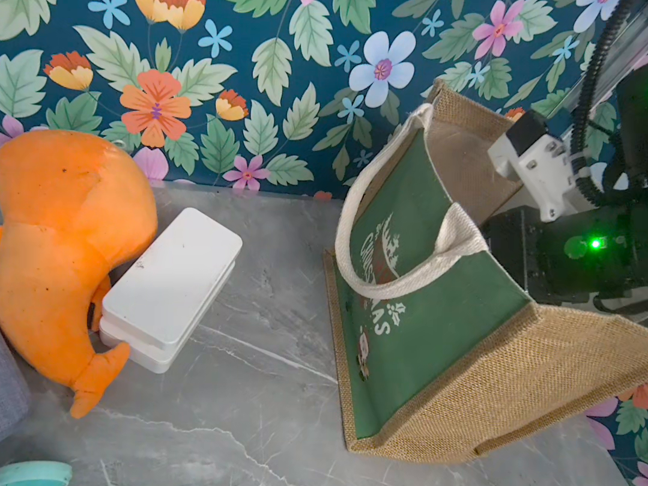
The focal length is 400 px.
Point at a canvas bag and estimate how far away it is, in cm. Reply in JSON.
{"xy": [468, 365], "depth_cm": 28.9}
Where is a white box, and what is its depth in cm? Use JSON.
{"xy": [156, 305], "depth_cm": 33.4}
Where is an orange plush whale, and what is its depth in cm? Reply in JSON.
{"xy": [72, 190], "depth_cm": 31.4}
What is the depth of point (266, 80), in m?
0.438
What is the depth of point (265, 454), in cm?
36.5
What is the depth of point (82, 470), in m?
0.299
